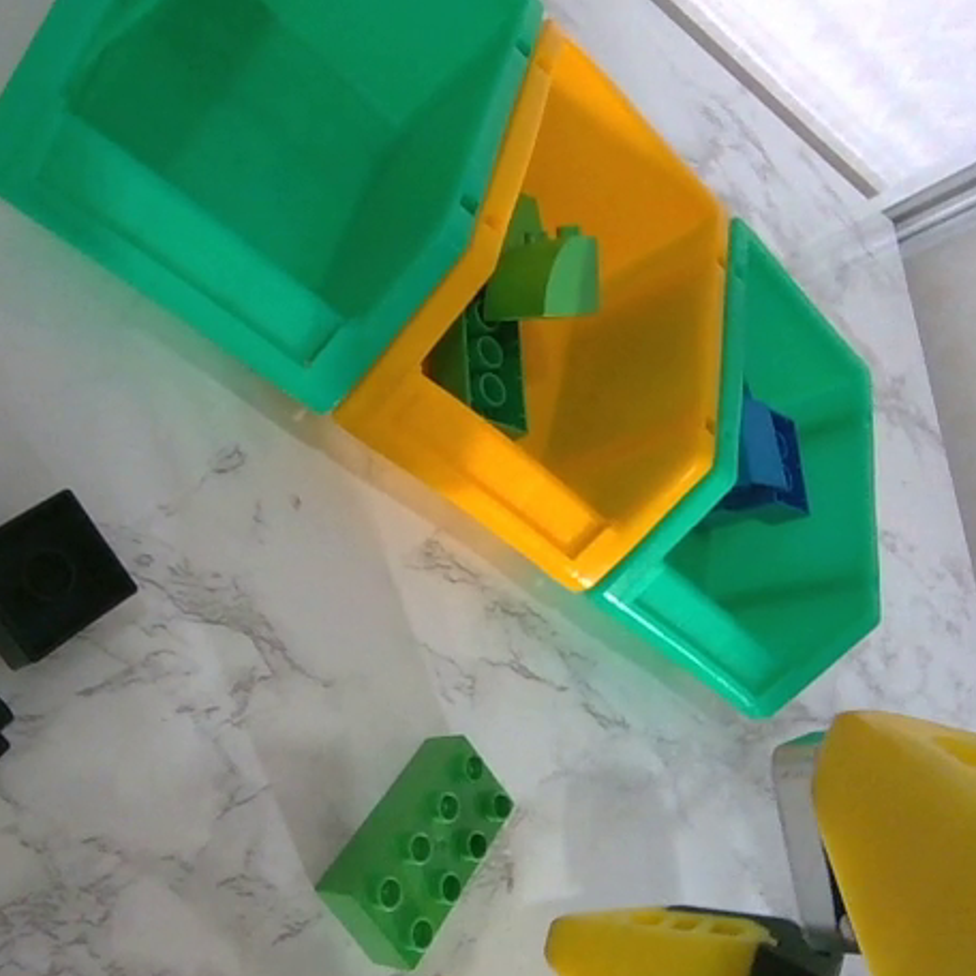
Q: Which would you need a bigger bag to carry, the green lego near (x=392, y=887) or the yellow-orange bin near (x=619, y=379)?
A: the yellow-orange bin
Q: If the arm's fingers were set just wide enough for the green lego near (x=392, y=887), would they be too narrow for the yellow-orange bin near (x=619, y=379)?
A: yes
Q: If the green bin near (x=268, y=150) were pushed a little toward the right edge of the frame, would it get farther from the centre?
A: no
